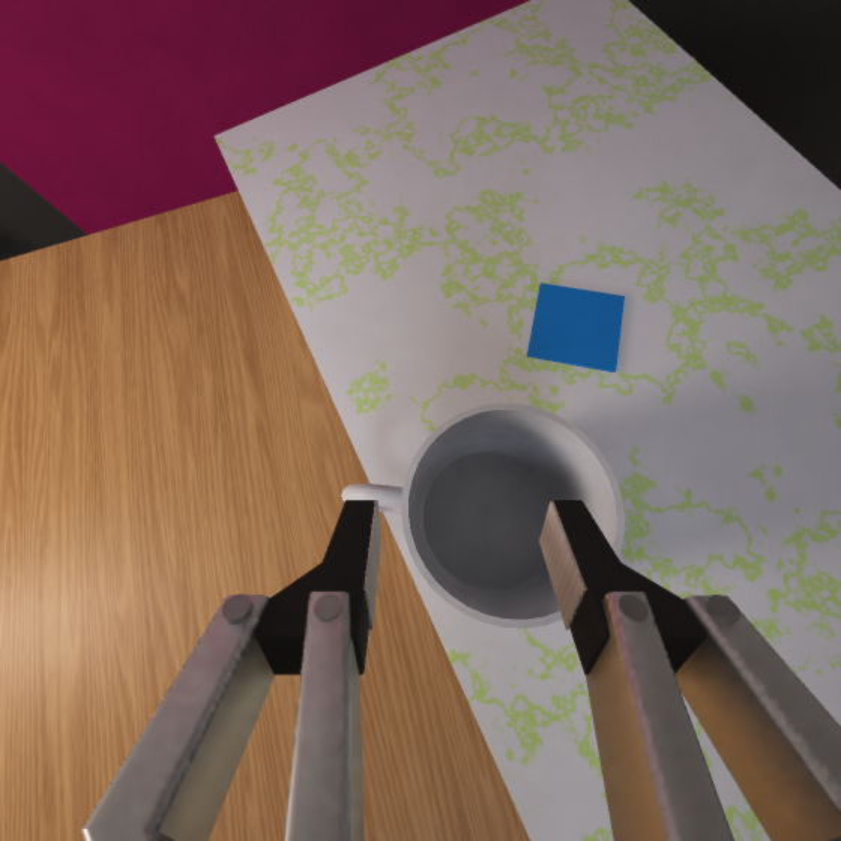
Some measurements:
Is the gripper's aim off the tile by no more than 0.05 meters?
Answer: No.
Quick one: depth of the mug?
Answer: 0.246 meters.
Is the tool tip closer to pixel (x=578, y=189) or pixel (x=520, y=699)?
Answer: Pixel (x=520, y=699).
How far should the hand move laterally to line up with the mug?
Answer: Right: 0.039 meters.
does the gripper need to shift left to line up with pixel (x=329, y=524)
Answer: Yes.
